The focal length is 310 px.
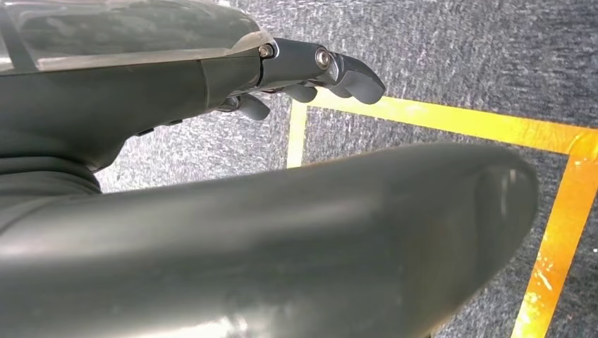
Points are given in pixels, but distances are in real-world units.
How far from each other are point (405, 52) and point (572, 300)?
0.570 meters

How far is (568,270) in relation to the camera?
0.553 metres

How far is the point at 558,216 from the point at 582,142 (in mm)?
135

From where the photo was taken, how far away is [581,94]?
501 mm

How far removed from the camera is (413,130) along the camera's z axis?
65.0 centimetres

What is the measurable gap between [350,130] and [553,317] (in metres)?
0.550

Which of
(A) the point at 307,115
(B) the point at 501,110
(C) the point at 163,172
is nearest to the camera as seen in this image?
(B) the point at 501,110

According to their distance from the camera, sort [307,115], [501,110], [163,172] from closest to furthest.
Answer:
[501,110]
[307,115]
[163,172]

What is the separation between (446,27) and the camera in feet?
1.891

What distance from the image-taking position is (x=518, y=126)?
549 millimetres

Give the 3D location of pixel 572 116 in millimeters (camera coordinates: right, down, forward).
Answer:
(462, -94, 512)

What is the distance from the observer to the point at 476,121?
58.1cm

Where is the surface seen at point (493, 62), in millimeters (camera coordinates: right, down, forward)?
(353, -201, 550)

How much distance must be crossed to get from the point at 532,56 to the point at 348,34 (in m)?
0.350

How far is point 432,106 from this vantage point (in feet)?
2.024

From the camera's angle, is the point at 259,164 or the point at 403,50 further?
the point at 259,164

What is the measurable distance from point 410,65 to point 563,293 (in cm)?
52.7

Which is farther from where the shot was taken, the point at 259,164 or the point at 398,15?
the point at 259,164

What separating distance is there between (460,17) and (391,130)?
9.72 inches

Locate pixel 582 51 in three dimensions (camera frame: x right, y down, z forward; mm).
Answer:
(457, -197, 490)

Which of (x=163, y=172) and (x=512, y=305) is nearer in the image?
(x=512, y=305)

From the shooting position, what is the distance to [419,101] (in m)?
0.629

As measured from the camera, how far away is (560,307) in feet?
1.870
